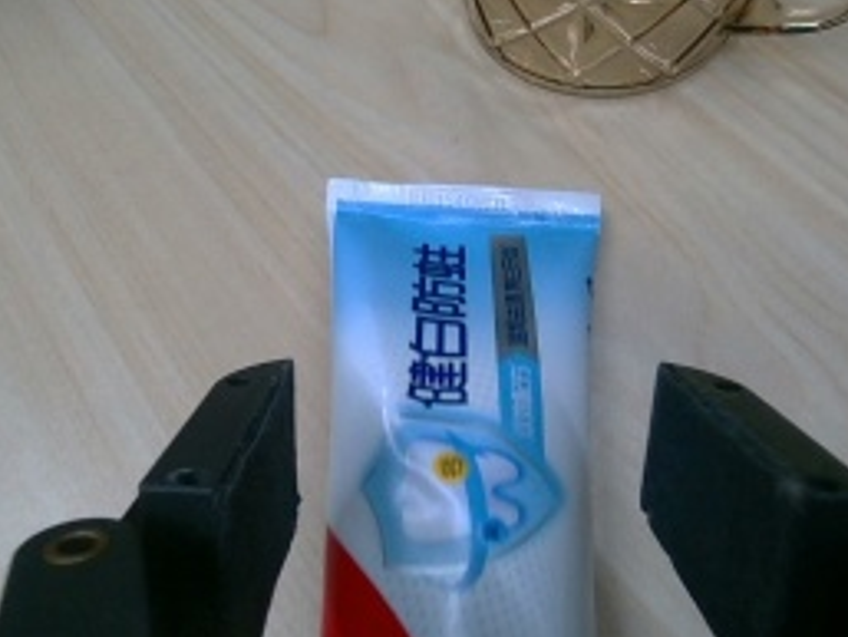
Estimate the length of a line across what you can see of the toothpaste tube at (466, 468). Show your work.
Real size ≈ 4.2 cm
Edges: (331, 468), (582, 468)
Size in pixels = 582 - 331 = 251 px
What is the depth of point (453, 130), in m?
0.18
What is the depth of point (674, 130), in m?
0.17
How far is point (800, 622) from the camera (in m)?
0.07
